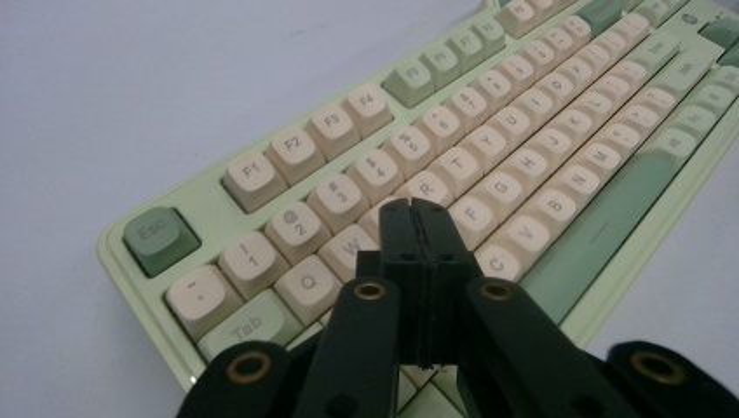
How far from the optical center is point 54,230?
0.164m

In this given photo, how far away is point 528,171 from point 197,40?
215mm

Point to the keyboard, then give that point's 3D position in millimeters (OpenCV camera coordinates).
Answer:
[523, 131], at (68, -35, 167)

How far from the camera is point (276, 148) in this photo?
0.469 feet

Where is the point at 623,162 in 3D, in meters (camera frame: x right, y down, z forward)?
(0.112, -0.021, 0.166)

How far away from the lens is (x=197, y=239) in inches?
5.27

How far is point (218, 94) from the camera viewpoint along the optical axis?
214 millimetres

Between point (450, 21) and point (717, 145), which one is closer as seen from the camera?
point (717, 145)

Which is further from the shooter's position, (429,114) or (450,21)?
(450,21)

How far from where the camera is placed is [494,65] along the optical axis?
0.193m

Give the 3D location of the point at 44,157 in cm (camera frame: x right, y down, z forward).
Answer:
(-16.1, -2.6, 18.5)

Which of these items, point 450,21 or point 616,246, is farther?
point 450,21

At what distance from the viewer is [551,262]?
13.6 centimetres

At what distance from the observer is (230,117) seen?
20.5cm

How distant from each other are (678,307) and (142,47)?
316 millimetres

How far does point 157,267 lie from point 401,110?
0.117m

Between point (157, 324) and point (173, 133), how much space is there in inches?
4.55

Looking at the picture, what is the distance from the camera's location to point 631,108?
181 mm
